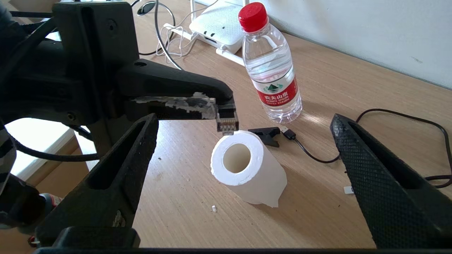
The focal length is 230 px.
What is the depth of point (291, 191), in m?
0.346
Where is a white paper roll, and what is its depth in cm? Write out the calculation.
Position in the image: (244, 166)
Edges: (234, 191), (267, 148)
Apparent size = √((267 − 234)² + (191 − 148)²) = 54 px
True size ≈ 7.2 cm
Depth = focal length × true size / apparent size = 230 × 7.2 / 54 = 30.7 cm
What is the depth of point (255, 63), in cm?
32.5
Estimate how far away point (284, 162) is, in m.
0.373
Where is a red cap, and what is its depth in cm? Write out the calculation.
Position in the image: (253, 18)
Edges: (239, 22), (266, 12)
Apparent size = √((266 − 239)² + (22 − 12)²) = 29 px
True size ≈ 3.4 cm
Depth = focal length × true size / apparent size = 230 × 3.4 / 29 = 27.0 cm
